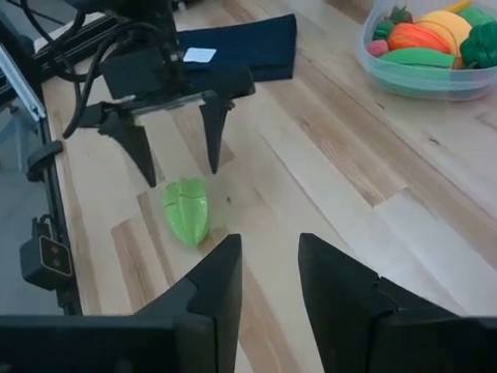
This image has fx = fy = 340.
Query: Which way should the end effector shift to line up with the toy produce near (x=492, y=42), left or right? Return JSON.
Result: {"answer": "right"}
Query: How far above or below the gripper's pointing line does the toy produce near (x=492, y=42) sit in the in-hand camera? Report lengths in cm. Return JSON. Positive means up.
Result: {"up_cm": 7.5}
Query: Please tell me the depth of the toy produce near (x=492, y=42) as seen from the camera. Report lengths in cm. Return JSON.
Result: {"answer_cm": 33.6}
